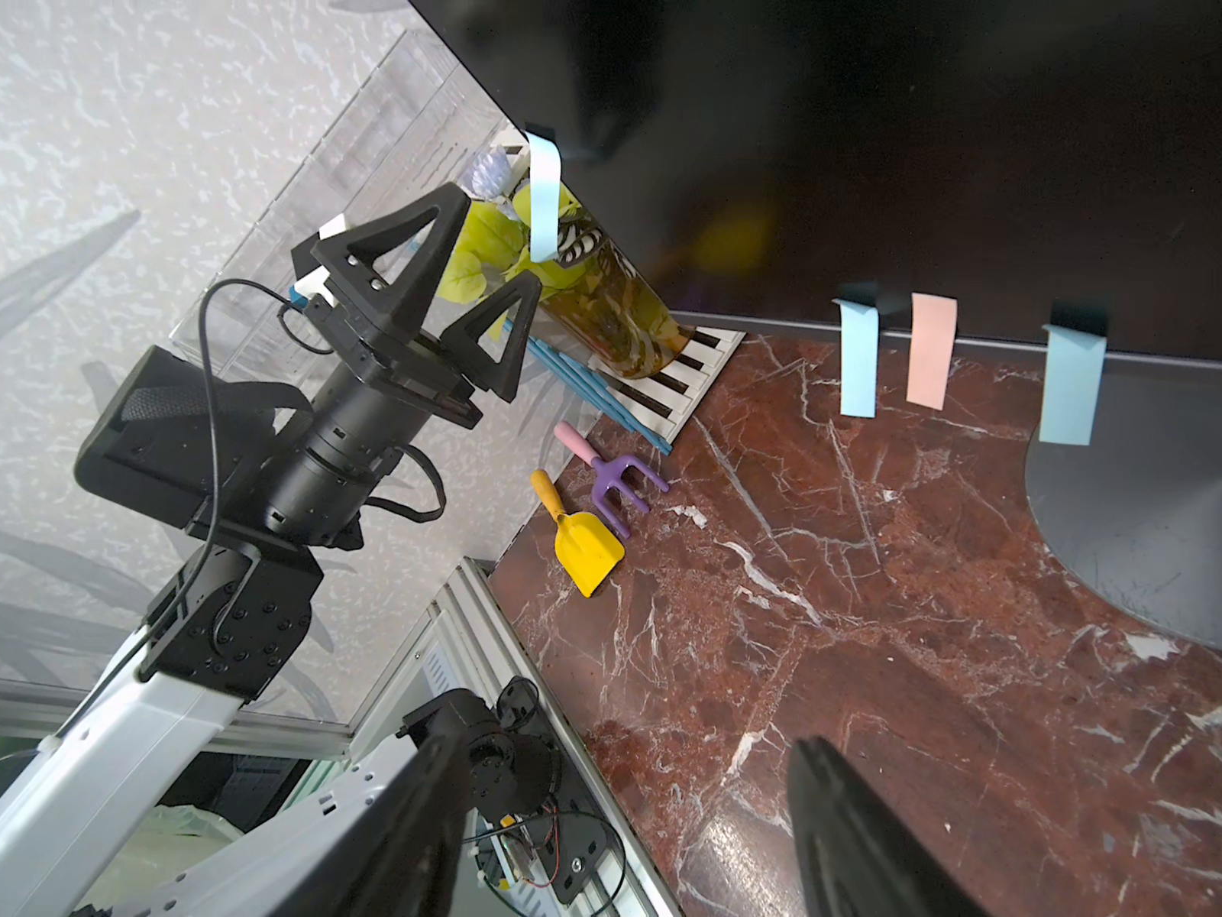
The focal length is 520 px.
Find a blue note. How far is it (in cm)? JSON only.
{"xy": [859, 357], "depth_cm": 29.5}
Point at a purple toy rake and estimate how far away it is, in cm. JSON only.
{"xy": [619, 483], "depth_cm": 60.1}
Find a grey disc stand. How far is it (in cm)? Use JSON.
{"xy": [1176, 555], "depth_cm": 30.8}
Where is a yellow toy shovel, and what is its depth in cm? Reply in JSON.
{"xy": [584, 548], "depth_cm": 59.1}
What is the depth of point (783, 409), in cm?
53.1
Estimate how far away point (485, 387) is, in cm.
35.1
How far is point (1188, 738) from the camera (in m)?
0.285
